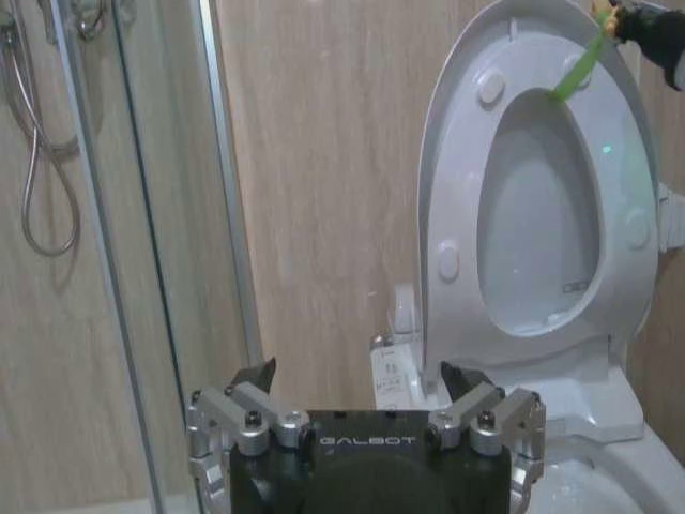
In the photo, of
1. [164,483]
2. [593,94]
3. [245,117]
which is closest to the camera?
[164,483]

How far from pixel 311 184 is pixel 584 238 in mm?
617

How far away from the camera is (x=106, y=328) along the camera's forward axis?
0.929m

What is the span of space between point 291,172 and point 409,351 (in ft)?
1.540

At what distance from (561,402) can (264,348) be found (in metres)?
0.707

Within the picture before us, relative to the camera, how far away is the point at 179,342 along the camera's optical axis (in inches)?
21.73

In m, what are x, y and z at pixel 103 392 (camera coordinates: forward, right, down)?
(0.948, -0.654, 0.268)

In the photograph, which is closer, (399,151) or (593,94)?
(593,94)

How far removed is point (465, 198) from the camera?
1.996 ft

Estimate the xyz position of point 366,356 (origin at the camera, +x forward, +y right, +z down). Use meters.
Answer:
(0.961, 0.063, 0.196)

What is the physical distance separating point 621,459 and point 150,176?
815mm

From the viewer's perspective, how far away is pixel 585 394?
608 millimetres

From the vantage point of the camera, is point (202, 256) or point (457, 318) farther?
point (202, 256)

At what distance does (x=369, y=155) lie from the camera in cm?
91.5

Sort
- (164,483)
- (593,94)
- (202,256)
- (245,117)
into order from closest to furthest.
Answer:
1. (164,483)
2. (593,94)
3. (202,256)
4. (245,117)

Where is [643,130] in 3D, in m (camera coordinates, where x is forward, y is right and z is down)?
(0.575, 0.502, -0.164)

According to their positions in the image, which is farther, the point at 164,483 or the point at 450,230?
the point at 450,230

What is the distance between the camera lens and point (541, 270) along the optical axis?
0.655 metres

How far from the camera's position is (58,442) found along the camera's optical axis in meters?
0.958

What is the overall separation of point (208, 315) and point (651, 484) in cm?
80.5

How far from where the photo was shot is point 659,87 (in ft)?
2.673

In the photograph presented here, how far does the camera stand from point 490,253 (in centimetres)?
65.6

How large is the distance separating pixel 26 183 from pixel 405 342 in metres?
0.984
